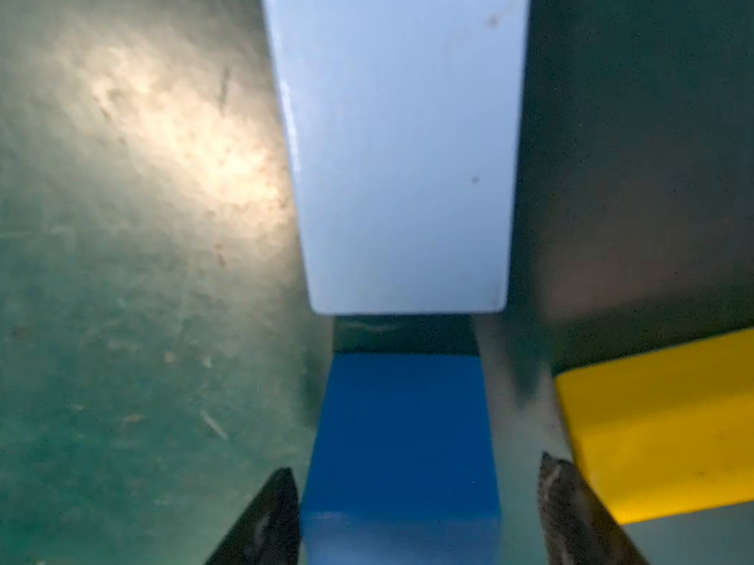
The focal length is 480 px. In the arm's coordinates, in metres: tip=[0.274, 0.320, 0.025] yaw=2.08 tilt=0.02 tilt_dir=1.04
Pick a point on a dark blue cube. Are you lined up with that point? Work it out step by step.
Dark blue cube: at (398, 481)
Spot straight below the gripper: (433, 523)
Offset right in the image ≈ -0.007 m
Offset up in the image ≈ 0.024 m
Image right, in the arm's axes = (cos(yaw), sin(yaw)) = (cos(2.08), sin(2.08)) = (-0.487, 0.873)
Image up, in the arm's axes = (-sin(yaw), cos(yaw)) = (-0.873, -0.487)
Move = offset right · image right + offset up · image up = -0.007 · (-0.487, 0.873) + 0.024 · (-0.873, -0.487) = (-0.018, -0.018) m
Goal = tip + move = (0.274, 0.320) + (-0.018, -0.018) = (0.256, 0.302) m
Distance to move = √((-0.018)² + (-0.018)²) = 0.025 m
Lined up (within 0.02 m)? 0.025 ≥ 0.02, so no
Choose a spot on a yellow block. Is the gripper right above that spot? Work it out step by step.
Yellow block: at (744, 411)
Spot straight below the gripper: (433, 523)
Offset right in the image ≈ 0.051 m
Offset up in the image ≈ 0.028 m
Image right, in the arm's axes = (cos(yaw), sin(yaw)) = (cos(2.08), sin(2.08)) = (-0.487, 0.873)
Image up, in the arm's axes = (-sin(yaw), cos(yaw)) = (-0.873, -0.487)
Move = offset right · image right + offset up · image up = 0.051 · (-0.487, 0.873) + 0.028 · (-0.873, -0.487) = (-0.049, 0.031) m
Goal = tip + move = (0.274, 0.320) + (-0.049, 0.031) = (0.225, 0.351) m
Distance to move = √((-0.049)² + 0.031²) = 0.058 m
Lined up (within 0.02 m)? 0.058 ≥ 0.02, so no
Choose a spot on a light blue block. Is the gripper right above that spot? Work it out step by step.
Light blue block: at (395, 72)
Spot straight below the gripper: (433, 523)
Offset right in the image ≈ -0.007 m
Offset up in the image ≈ 0.080 m
Image right, in the arm's axes = (cos(yaw), sin(yaw)) = (cos(2.08), sin(2.08)) = (-0.487, 0.873)
Image up, in the arm's axes = (-sin(yaw), cos(yaw)) = (-0.873, -0.487)
Move = offset right · image right + offset up · image up = -0.007 · (-0.487, 0.873) + 0.080 · (-0.873, -0.487) = (-0.066, -0.045) m
Goal = tip + move = (0.274, 0.320) + (-0.066, -0.045) = (0.208, 0.275) m
Distance to move = √((-0.066)² + (-0.045)²) = 0.080 m
Lined up (within 0.02 m)? 0.080 ≥ 0.02, so no
